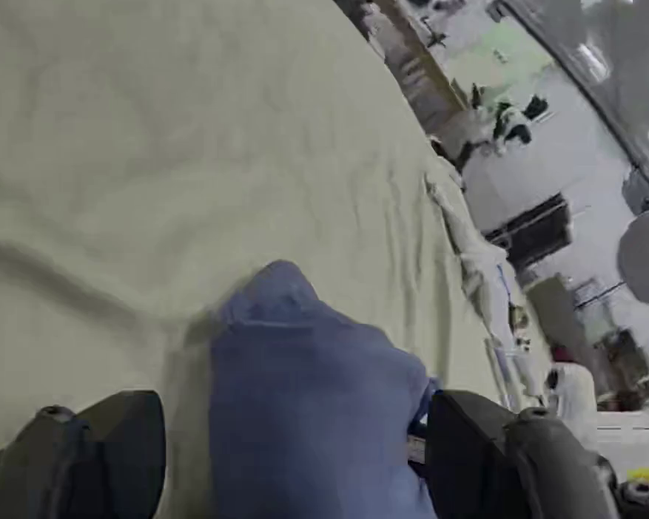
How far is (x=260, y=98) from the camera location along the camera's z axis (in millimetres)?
320

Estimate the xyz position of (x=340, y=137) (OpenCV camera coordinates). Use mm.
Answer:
(19, -135, 452)

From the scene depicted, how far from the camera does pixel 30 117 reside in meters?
0.133

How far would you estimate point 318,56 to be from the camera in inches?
21.41

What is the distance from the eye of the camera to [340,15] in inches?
39.44

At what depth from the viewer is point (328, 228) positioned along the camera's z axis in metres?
0.327

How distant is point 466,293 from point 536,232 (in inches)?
242.92

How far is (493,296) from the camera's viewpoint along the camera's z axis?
0.645 metres

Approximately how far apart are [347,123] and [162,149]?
0.340 meters

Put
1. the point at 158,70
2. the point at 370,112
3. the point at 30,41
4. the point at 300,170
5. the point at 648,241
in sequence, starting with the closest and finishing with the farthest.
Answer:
the point at 30,41 → the point at 158,70 → the point at 300,170 → the point at 370,112 → the point at 648,241

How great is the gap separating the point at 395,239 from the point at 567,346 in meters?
3.333

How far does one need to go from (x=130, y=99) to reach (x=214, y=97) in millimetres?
81

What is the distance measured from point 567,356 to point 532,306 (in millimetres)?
546

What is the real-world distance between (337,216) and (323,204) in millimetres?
19

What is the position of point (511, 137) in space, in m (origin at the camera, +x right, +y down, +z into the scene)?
(1.912, -1.177, 3.887)

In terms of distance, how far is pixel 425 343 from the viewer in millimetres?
402

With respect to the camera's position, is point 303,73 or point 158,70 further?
point 303,73

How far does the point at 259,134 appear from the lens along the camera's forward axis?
0.295 metres

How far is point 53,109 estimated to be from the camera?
0.474 ft

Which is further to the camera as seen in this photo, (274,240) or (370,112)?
(370,112)

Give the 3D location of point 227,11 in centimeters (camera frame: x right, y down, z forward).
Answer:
(-9.0, -23.5, 34.6)

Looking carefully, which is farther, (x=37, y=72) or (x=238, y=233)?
(x=238, y=233)

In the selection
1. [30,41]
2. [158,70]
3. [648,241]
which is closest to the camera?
[30,41]
